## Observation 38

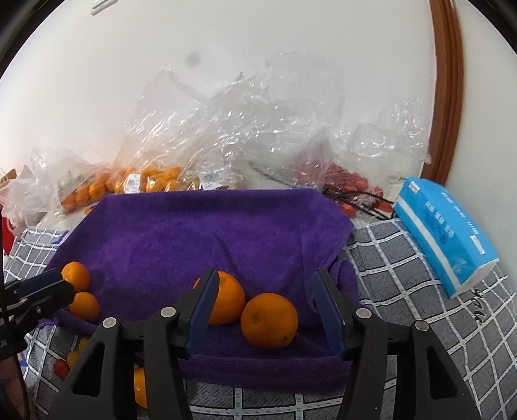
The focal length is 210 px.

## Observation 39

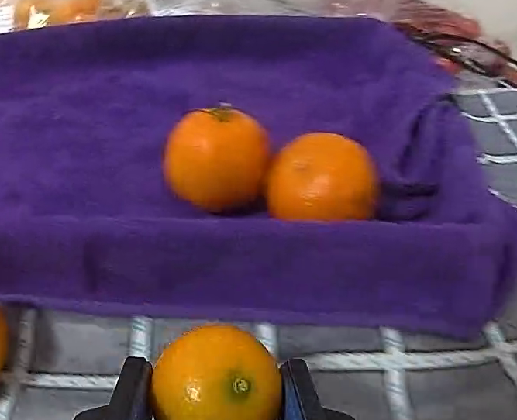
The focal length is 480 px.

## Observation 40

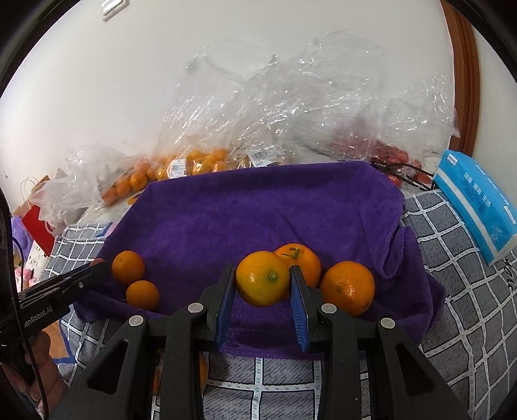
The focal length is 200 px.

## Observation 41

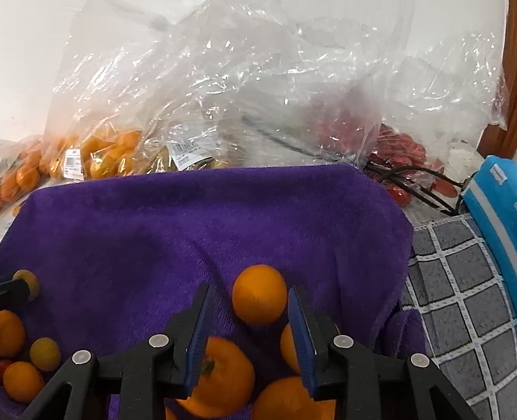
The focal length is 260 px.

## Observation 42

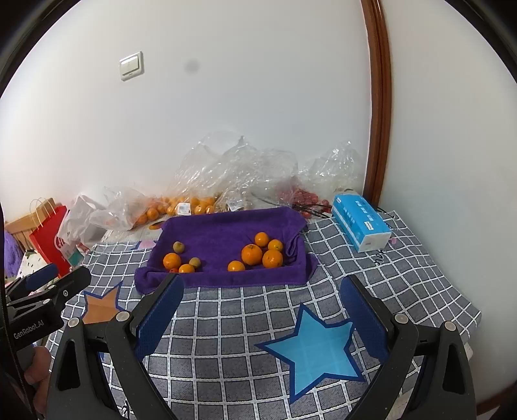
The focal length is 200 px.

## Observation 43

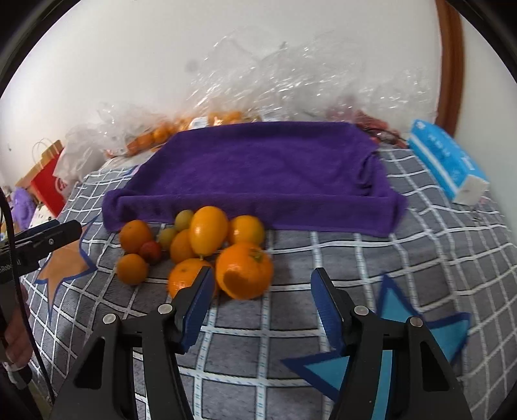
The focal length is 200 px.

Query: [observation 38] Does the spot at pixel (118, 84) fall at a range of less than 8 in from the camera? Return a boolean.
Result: false
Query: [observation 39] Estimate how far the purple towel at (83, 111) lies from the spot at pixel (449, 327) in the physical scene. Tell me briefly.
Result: The distance is about 8.7 in.
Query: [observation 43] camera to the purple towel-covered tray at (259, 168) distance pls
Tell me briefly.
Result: Its depth is about 10.6 in.
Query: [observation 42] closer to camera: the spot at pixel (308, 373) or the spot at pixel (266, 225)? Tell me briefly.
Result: Going with the spot at pixel (308, 373).
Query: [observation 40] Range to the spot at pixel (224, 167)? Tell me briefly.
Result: The depth is 12.2 in.
